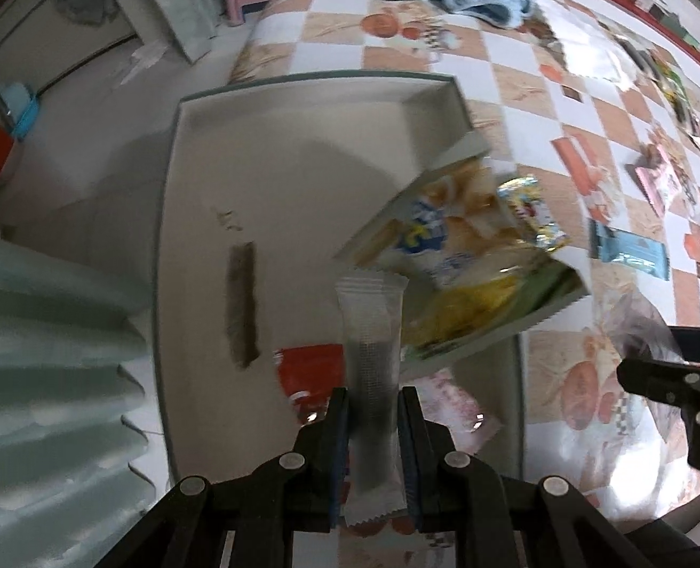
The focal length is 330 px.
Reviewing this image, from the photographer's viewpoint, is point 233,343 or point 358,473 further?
point 233,343

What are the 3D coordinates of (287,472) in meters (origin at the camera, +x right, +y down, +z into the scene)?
(-0.016, 0.047, 0.072)

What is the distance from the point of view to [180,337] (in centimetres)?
18.0

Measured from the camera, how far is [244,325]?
0.623 ft

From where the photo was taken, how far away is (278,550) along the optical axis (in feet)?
0.15

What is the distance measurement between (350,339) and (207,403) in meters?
0.12

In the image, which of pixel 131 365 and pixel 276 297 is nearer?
pixel 276 297

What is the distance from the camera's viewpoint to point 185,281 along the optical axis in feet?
0.63

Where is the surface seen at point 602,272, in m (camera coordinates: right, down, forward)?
(0.195, -0.014, 0.202)

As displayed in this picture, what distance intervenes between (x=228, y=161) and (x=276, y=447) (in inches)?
7.58

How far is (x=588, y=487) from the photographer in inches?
6.57

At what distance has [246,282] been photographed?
19.5 centimetres

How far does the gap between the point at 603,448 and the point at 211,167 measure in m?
0.36

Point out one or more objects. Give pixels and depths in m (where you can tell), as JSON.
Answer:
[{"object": "pink packet", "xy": [454, 405], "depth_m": 0.166}, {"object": "red packet", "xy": [307, 372], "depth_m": 0.173}, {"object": "large biscuit bag", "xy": [454, 267], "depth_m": 0.140}, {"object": "shallow white box", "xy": [294, 176], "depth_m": 0.211}, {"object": "long clear stick packet", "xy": [371, 356]}]

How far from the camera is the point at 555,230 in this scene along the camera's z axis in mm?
199

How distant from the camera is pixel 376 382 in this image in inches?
4.59

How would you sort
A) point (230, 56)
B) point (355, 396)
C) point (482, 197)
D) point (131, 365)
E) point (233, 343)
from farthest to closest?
1. point (230, 56)
2. point (131, 365)
3. point (233, 343)
4. point (482, 197)
5. point (355, 396)

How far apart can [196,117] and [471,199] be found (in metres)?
0.20
